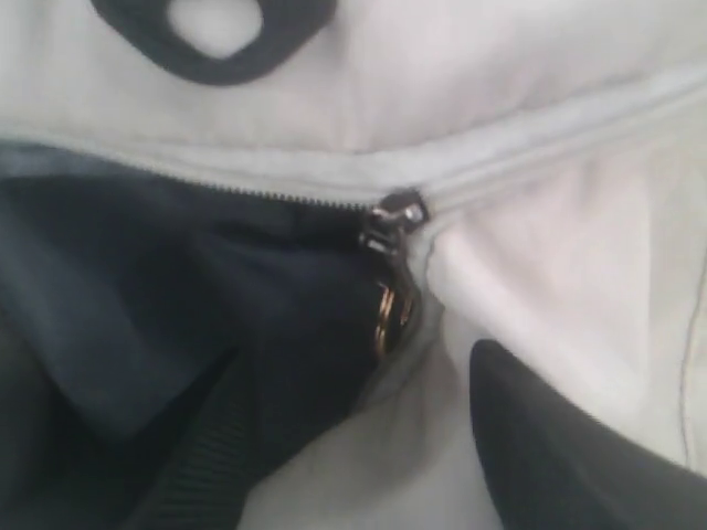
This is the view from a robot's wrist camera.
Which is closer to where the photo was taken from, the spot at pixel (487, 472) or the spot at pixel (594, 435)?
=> The spot at pixel (594, 435)
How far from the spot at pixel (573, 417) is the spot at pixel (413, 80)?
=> Roughly 7.2 cm
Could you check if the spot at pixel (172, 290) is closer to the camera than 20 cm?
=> Yep
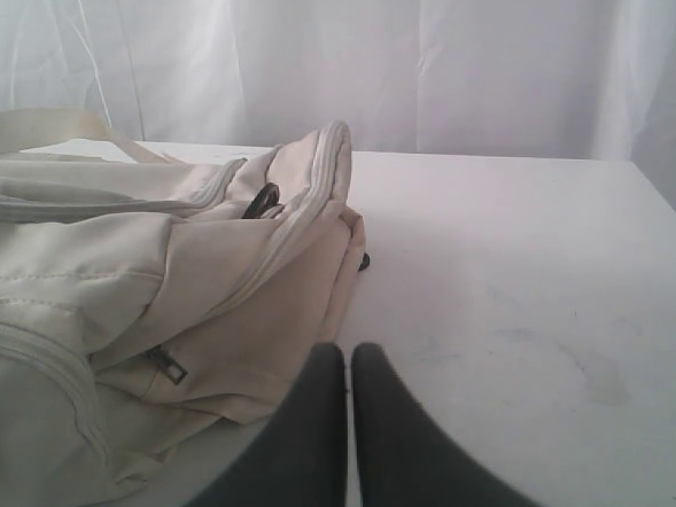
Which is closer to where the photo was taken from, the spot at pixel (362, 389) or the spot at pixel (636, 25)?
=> The spot at pixel (362, 389)
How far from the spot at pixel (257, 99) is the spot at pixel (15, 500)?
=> Roughly 61.4 cm
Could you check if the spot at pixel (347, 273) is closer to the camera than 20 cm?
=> Nope
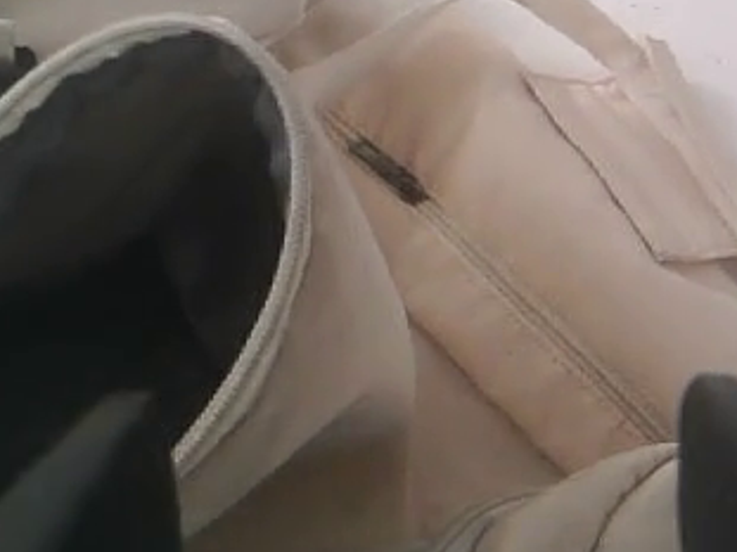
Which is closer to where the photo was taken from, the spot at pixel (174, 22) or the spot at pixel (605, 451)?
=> The spot at pixel (174, 22)
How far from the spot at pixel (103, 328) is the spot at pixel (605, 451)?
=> Roughly 18.1 cm
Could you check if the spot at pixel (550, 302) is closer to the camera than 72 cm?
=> Yep
